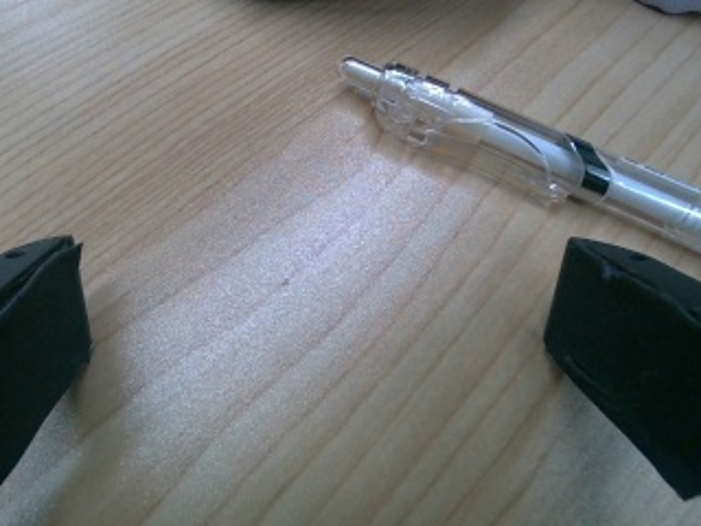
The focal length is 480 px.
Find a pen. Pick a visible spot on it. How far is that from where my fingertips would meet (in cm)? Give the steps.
Where the fingertips would meet: pixel (330, 290), depth ≈ 11.2 cm
Pen: pixel (493, 143), depth ≈ 10.9 cm
Forward = object depth − fingertip depth = 10.9 − 11.2 = -0.3 cm
Right of the fingertips ≈ 3.8 cm
Down from the fingertips ≈ -3.4 cm
Distance = √(forward² + right² + down²) = √((-0.3)² + 3.8² + (-3.4)²) = 5.1 cm
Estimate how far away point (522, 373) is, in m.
0.093
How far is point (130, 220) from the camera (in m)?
0.106
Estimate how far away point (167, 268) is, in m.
0.101
